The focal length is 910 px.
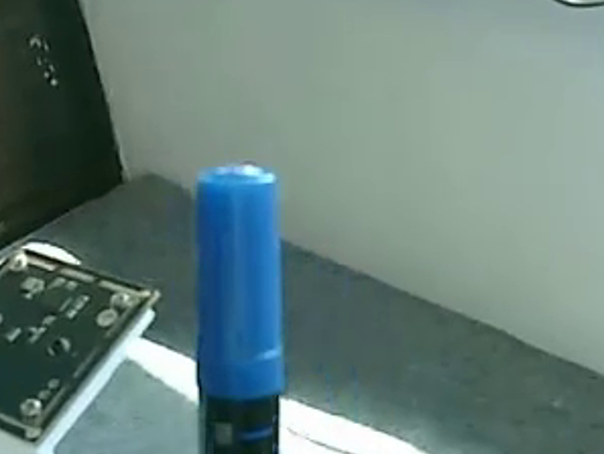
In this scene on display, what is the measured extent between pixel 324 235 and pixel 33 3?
287 mm

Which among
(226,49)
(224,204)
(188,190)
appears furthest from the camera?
(188,190)

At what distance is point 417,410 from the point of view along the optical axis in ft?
1.81

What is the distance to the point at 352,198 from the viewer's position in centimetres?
64.5

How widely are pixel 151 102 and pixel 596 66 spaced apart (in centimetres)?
39.0

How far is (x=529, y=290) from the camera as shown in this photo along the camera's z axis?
576 mm

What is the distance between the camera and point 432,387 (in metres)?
0.57

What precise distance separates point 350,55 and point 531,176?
0.444ft

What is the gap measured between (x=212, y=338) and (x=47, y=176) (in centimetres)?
70.5

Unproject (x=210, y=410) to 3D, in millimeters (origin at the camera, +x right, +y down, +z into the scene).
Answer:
(-12, 23, 116)

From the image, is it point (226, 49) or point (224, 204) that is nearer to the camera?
point (224, 204)

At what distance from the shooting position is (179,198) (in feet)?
2.58

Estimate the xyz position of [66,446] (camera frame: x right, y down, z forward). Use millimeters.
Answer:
(-146, 135, 555)

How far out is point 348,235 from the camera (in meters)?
0.67

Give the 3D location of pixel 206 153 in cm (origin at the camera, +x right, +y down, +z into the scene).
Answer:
(-7.6, -5.8, 73.9)

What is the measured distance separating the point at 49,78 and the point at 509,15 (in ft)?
1.35

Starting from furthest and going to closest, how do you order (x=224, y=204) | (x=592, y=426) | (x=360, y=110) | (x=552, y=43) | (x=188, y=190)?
(x=188, y=190) > (x=360, y=110) > (x=592, y=426) > (x=552, y=43) > (x=224, y=204)

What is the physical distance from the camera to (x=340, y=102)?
60.7 centimetres

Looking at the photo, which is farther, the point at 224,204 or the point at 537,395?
the point at 537,395

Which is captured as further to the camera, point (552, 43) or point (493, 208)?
point (493, 208)

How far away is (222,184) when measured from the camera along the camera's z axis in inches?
4.43

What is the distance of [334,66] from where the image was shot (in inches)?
23.38

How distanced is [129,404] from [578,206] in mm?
301
